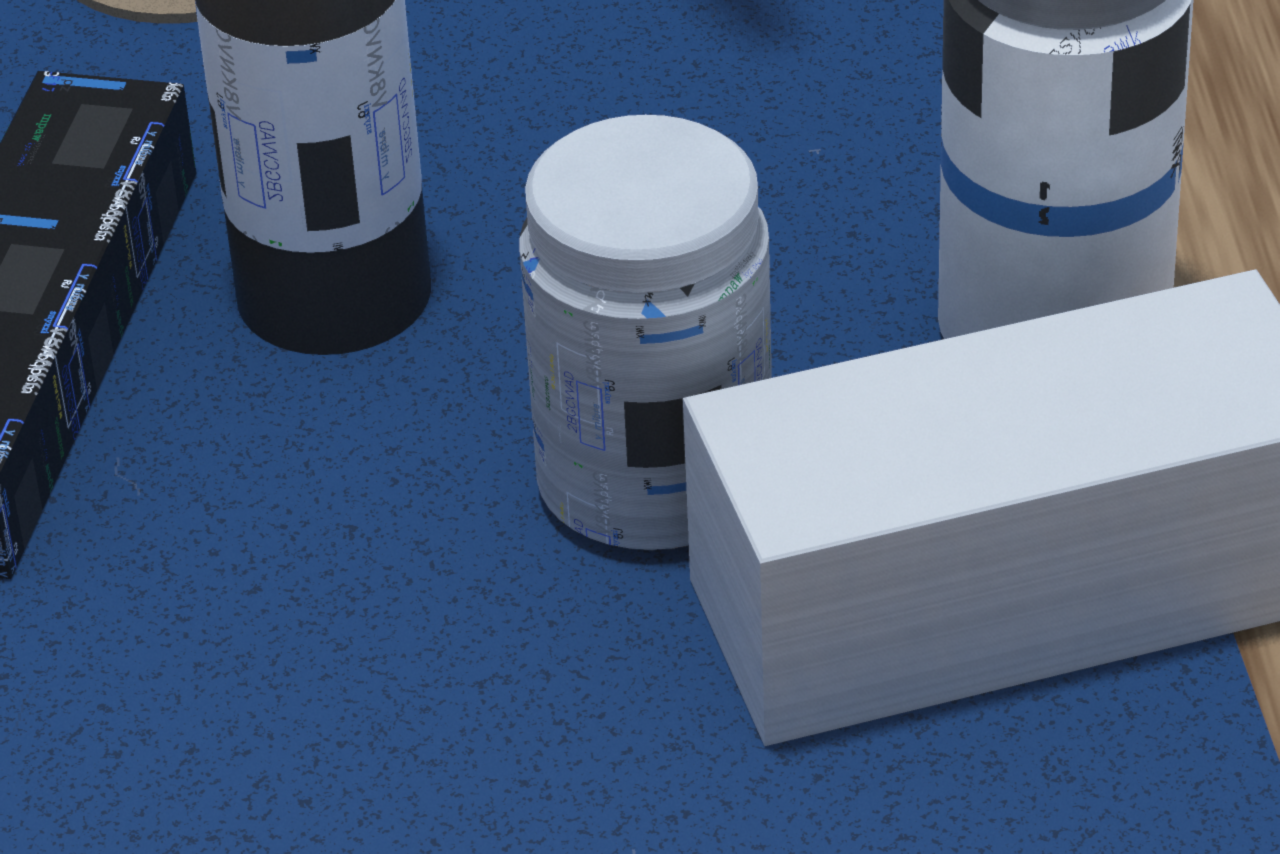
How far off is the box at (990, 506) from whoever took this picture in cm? 101.6 cm.
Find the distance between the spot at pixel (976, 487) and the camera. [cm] 102.1 cm.
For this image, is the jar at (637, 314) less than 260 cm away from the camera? Yep.
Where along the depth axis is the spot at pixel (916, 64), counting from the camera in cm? 127.7 cm.
